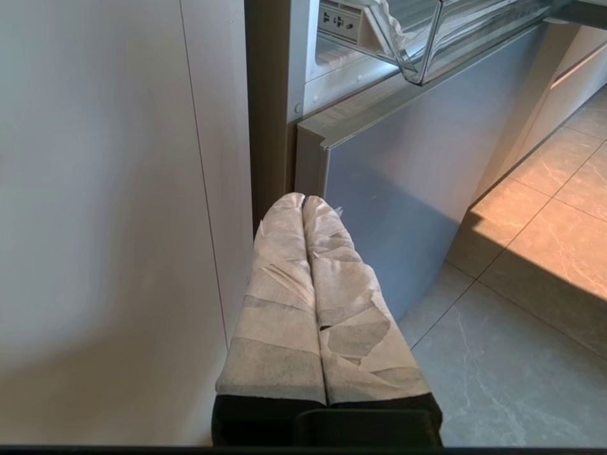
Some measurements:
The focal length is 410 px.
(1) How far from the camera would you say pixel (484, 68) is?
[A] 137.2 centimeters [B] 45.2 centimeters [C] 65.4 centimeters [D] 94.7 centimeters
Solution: C
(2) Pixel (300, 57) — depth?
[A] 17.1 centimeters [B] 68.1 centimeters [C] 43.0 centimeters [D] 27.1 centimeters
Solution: C
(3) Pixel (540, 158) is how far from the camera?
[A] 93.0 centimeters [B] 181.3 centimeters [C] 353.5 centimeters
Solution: B
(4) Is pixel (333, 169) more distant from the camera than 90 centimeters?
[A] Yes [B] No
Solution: B
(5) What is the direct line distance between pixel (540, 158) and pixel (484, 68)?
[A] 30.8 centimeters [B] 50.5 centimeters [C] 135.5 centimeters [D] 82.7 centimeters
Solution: C
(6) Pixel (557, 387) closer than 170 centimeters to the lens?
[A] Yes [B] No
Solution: A
